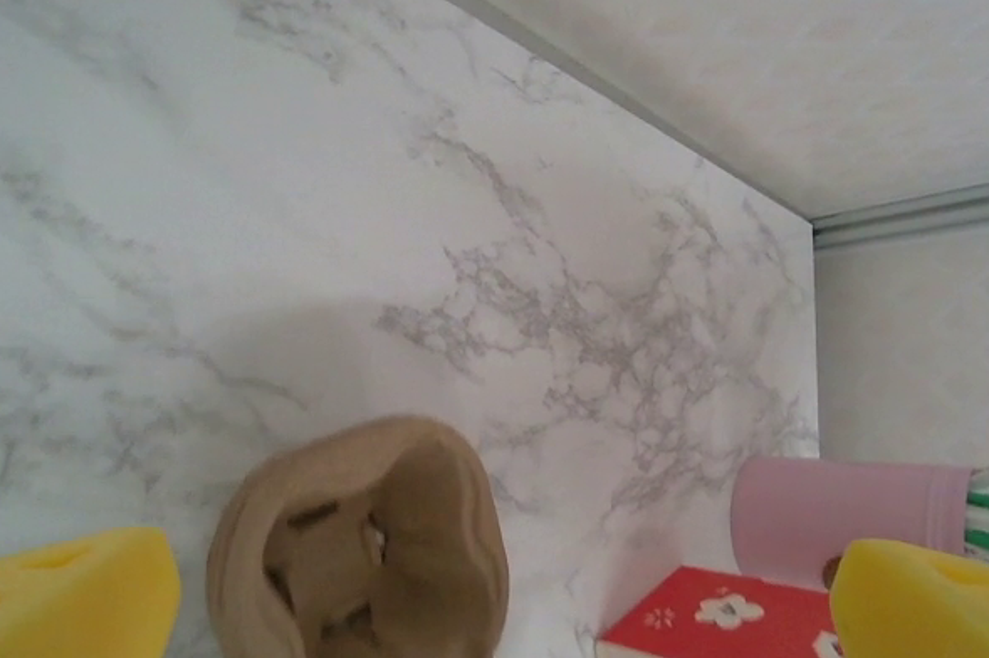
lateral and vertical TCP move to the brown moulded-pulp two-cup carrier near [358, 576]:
58 millimetres left and 127 millimetres down
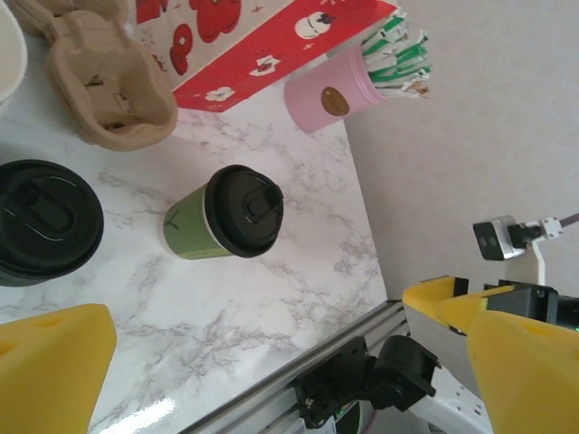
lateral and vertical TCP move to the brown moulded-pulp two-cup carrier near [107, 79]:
191 millimetres left and 18 millimetres up
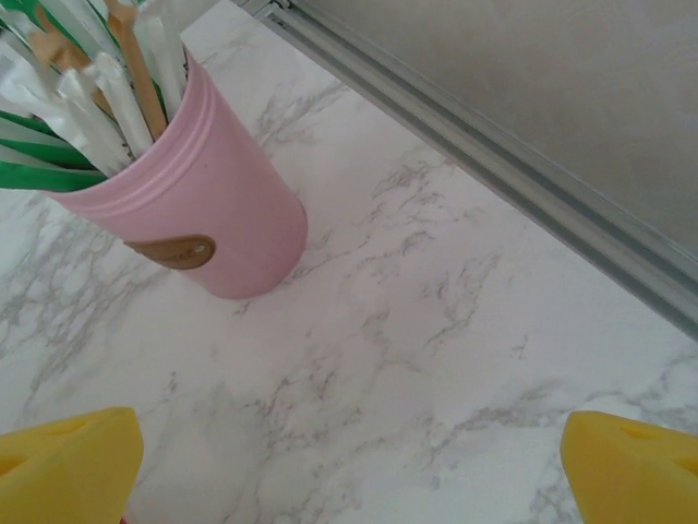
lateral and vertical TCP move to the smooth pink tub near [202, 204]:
82 millimetres left and 5 millimetres up
